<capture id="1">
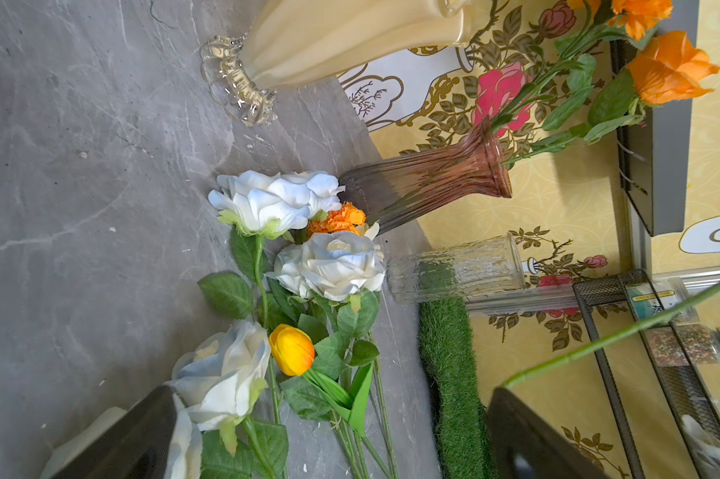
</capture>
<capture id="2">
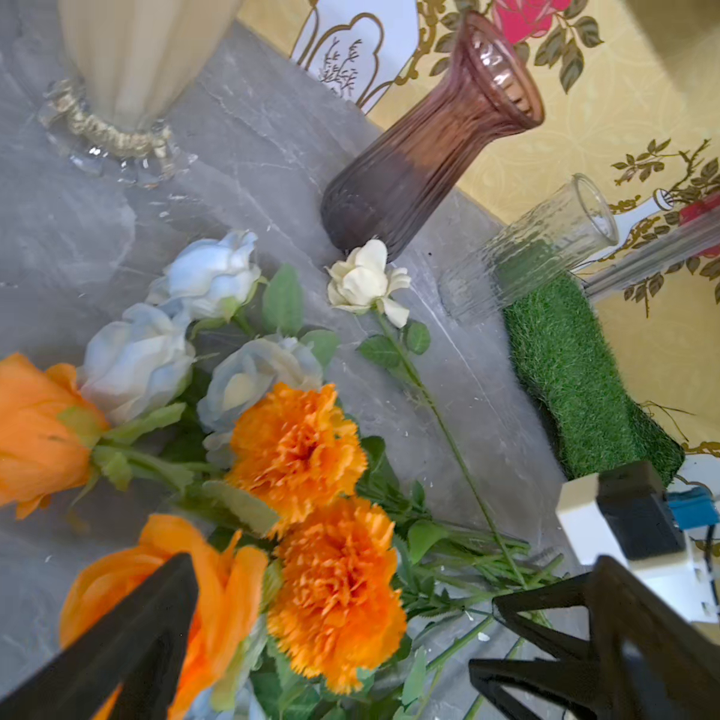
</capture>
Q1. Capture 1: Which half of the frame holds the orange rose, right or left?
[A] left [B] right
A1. B

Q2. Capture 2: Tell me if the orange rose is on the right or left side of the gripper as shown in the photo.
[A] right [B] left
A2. B

